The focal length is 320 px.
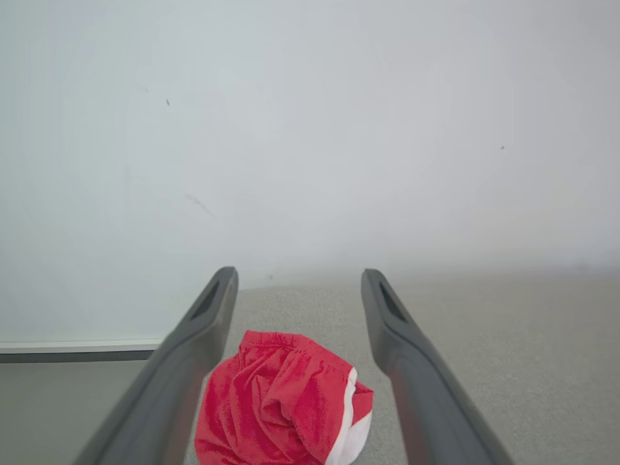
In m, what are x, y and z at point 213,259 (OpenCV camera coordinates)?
(-0.190, 0.052, 0.601)

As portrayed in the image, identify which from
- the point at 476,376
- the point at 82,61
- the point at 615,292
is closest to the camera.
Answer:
the point at 476,376

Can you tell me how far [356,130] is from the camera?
1.585 ft

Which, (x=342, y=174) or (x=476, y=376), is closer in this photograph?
(x=476, y=376)

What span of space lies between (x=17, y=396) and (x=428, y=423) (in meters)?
0.996

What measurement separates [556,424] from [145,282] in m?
0.690

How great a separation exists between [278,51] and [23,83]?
374mm

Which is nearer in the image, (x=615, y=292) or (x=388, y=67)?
(x=388, y=67)

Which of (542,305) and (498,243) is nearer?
(542,305)

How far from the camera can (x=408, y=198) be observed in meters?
0.539

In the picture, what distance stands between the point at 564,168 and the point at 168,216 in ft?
2.188

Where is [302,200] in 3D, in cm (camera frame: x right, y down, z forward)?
(-1.5, -5.4, 54.0)

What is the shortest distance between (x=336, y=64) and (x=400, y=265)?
14.33 inches

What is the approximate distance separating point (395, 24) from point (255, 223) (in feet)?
1.168

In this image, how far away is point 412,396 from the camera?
0.213 feet

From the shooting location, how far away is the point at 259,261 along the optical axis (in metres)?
0.604

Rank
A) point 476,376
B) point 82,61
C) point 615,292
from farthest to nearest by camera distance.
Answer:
1. point 615,292
2. point 82,61
3. point 476,376

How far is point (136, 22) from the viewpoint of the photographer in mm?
414

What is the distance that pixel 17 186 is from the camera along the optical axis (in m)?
0.520

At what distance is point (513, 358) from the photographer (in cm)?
39.1

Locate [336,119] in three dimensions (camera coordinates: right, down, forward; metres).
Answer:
(0.037, -0.167, 0.476)

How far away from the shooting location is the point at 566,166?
1.647 feet

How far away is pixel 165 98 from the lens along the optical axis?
46.0 centimetres
